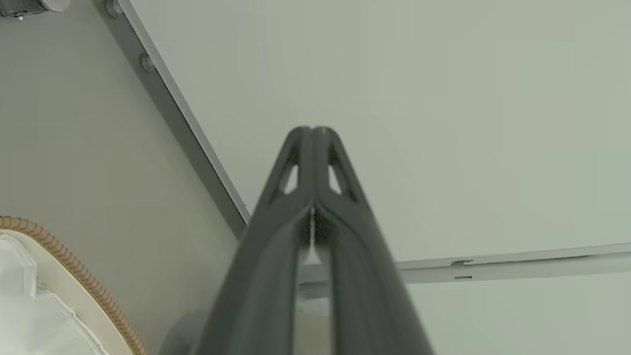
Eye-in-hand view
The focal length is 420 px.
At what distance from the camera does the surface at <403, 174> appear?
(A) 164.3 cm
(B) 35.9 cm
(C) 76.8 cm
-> C
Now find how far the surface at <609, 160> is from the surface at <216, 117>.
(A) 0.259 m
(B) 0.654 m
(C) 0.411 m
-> B
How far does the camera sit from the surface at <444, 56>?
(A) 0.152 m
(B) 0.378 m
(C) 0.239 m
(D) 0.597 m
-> D
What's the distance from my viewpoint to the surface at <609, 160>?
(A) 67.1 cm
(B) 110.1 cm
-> A
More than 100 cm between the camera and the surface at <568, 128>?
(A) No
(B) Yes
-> A
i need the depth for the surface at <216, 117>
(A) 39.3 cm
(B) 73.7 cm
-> B
